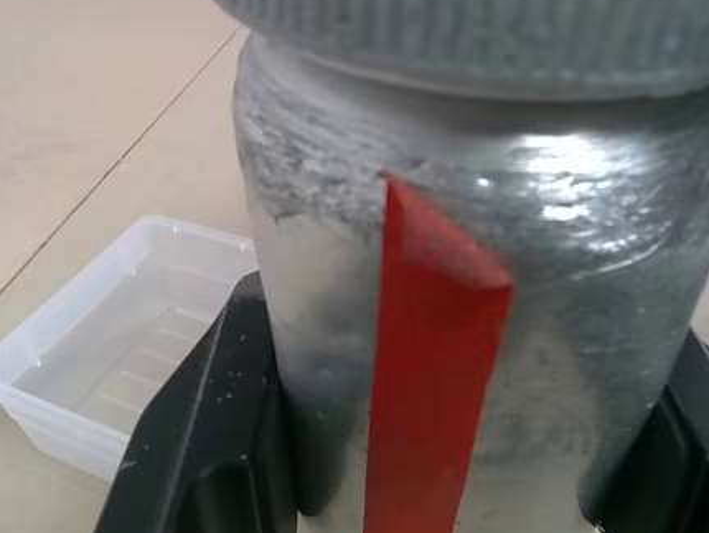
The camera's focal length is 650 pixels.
distance from camera to the point at (597,311)? No need to be exact.
about 5 cm
What's the depth of the point at (315,433) in this frame? No need to be exact.
about 7 cm
How far is the point at (23,482) from me, looking through this camera? No need to be exact.
about 25 cm
depth from camera for the point at (665,441)
No need to be exact.
about 6 cm
Compare the point at (5,520) with the point at (4,306): which one is closer to the camera?
the point at (5,520)
